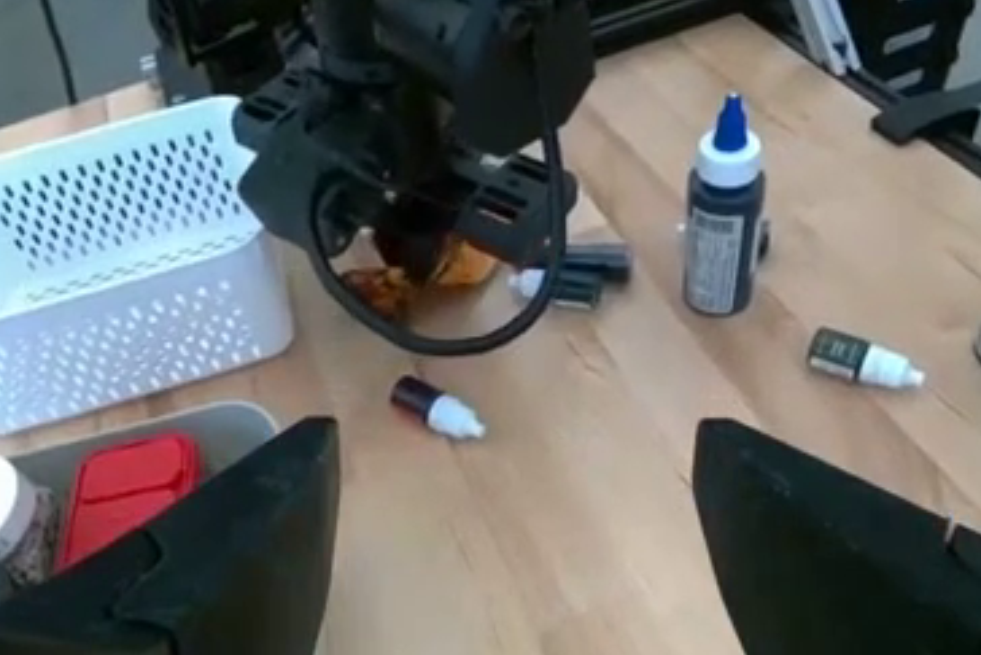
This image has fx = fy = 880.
What move do the gripper fingers need, in their own frame, to reach the red-capped container near x=141, y=475? In m, please. Reply in plain English. Approximately 0.122 m left, 0.111 m down and 0.184 m forward.
How far is the basket near x=49, y=314 beyond where the jaws currently end, along the gripper axis? In m, please. Reply in plain English. 0.282 m along the approach axis.
For alignment with the basket near x=49, y=314, what lateral step should the arm take? In m, please. Reply in plain English. Should be 0.194 m left.
